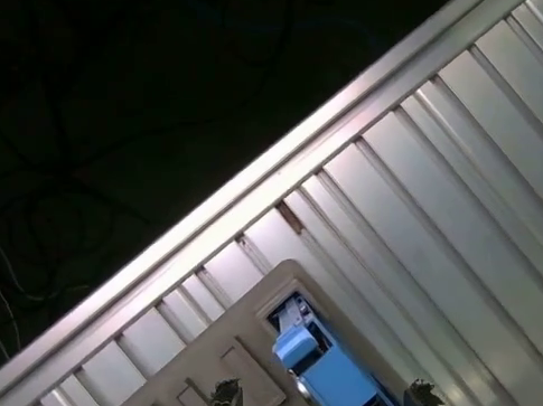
relative depth the light grey holder at (197, 398) wrt the disk at (331, 380) (cm): 13.6
relative depth point (120, 34) wrt point (68, 395) (cm): 88.7
relative depth point (254, 45) wrt point (44, 342) (cm): 89.3
farther from viewpoint point (119, 175) vs point (180, 336): point (119, 175)
depth at point (53, 279) (cm): 117.1
point-to-point distance the light grey holder at (197, 398)–point (44, 342) (cm): 12.6
Euclidean point (68, 395)–the disk at (331, 380) (cm): 24.6
Euclidean point (180, 336)–point (120, 34) (cm): 109.2
